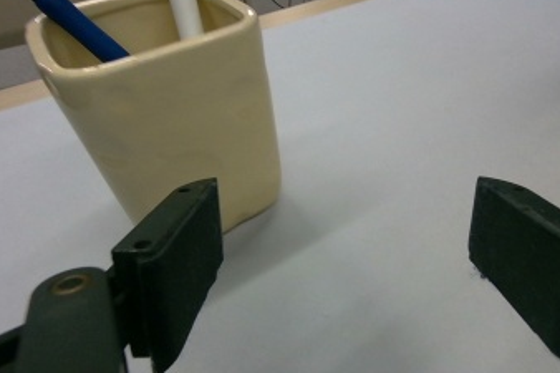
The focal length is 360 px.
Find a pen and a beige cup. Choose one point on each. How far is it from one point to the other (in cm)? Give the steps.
Pen: at (50, 0), depth ≈ 15.2 cm
Beige cup: at (168, 106), depth ≈ 13.8 cm
Gap in the image plane ≈ 7.4 cm
Depth gap = 15.2 − 13.8 = 1.4 cm
Distance = √(gap in the image plane² + depth gap²) = √(7.4² + 1.4²) = 7.5 cm
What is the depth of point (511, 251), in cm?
8.1
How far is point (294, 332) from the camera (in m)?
0.17
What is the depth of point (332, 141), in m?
0.27
